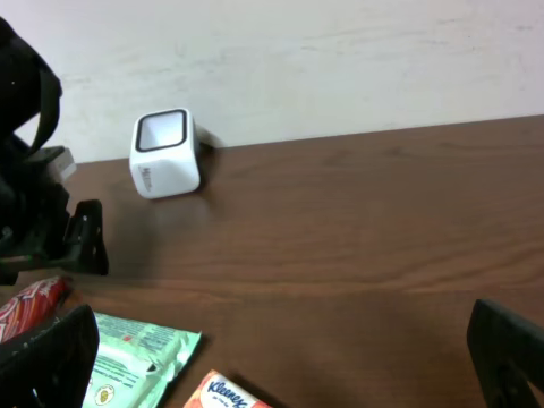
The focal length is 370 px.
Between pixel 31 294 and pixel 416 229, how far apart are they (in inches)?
14.42

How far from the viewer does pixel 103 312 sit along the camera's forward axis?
342 millimetres

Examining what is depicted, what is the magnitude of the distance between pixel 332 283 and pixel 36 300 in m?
0.263

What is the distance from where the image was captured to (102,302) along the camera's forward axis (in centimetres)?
35.3

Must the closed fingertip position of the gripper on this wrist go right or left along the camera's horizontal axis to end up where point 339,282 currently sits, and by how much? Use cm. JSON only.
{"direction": "right", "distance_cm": 5.8}

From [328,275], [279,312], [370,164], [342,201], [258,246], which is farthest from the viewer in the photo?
[370,164]

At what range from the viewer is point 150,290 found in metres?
0.355

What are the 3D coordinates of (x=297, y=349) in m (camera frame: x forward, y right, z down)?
(0.273, 0.019, 0.108)

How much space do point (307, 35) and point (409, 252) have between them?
1.128 feet

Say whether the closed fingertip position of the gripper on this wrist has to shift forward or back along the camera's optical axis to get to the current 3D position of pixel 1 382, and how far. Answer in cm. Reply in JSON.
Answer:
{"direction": "back", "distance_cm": 3.1}

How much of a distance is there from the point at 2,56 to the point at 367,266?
315 mm

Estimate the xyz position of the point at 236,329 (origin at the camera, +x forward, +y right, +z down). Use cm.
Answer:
(29.9, -2.9, 10.2)

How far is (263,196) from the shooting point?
18.33 inches

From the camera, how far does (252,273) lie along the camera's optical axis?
35.0 cm

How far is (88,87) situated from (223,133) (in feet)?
0.746

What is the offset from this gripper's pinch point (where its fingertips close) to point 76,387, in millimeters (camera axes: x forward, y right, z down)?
(-11, -46, 7)

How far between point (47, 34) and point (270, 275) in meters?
0.516

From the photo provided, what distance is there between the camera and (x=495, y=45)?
49.9 cm

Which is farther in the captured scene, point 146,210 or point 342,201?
point 146,210

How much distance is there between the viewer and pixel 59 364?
0.256 ft

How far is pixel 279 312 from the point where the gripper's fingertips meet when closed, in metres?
0.218

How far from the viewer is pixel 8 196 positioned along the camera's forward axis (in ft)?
0.868

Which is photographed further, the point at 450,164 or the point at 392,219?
the point at 450,164

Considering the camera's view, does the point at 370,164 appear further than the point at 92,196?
No

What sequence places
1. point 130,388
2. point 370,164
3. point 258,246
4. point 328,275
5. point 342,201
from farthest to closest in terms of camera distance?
1. point 370,164
2. point 342,201
3. point 258,246
4. point 328,275
5. point 130,388

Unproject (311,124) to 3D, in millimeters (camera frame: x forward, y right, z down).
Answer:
(584, 63, -127)

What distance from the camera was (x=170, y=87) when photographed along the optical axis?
578mm
